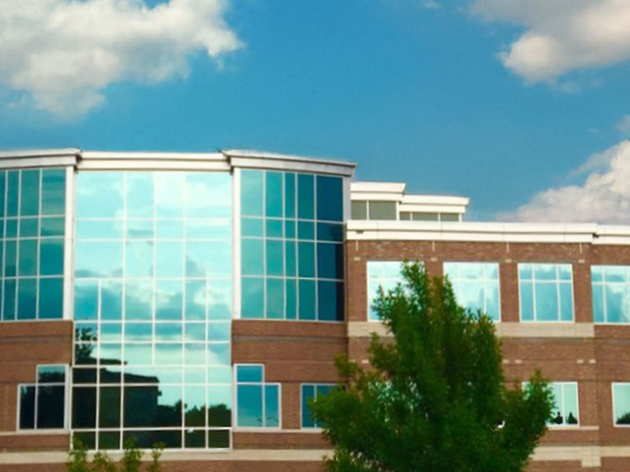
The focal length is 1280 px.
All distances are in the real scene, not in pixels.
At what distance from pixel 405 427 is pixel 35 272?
2435cm

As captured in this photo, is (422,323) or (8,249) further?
(8,249)

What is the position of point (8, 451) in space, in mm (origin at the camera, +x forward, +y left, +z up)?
(49873, 12023, -8442)

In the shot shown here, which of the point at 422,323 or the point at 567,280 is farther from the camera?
the point at 567,280

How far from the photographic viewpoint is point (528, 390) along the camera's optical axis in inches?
1258

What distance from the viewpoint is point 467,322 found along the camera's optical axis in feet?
105

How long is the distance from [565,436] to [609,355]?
420 cm

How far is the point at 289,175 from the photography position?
52.8 meters

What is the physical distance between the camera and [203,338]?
51020mm

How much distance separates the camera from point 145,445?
49838 mm

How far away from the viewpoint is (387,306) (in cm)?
3287

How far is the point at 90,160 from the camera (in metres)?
51.6

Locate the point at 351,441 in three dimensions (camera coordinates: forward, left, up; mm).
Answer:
(31696, -904, -5046)

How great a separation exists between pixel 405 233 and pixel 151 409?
41.8 ft

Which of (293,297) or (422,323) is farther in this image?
(293,297)

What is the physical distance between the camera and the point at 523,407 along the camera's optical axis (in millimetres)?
31182

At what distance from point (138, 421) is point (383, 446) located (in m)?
21.0

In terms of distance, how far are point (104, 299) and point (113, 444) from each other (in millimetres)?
5724

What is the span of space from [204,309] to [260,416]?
15.7 ft

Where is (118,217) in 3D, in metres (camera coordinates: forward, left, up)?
(51.47, 7.93, 0.74)

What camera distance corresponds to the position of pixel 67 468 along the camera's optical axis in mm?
44692
